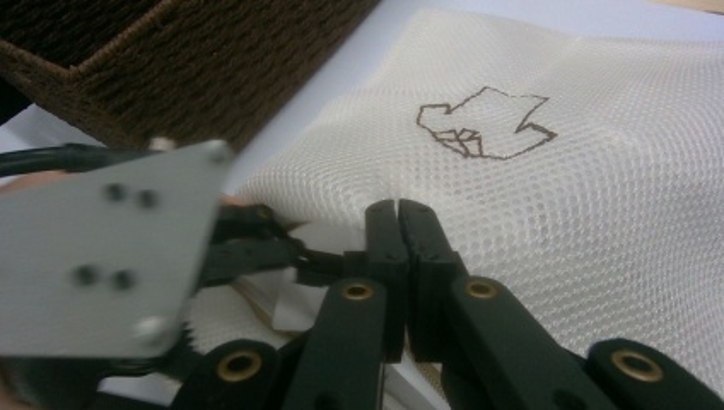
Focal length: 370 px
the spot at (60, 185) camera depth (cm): 8.1
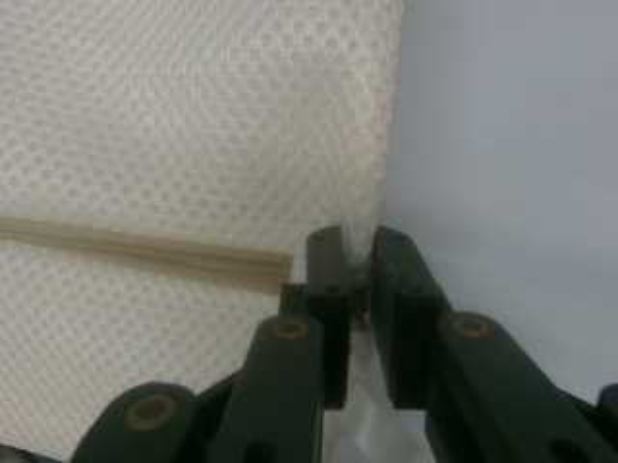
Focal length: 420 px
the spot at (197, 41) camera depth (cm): 10.7
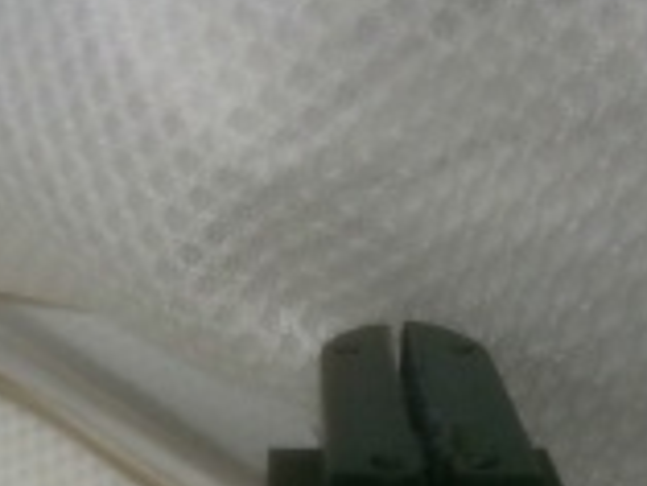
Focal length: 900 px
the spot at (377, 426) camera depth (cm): 8.3
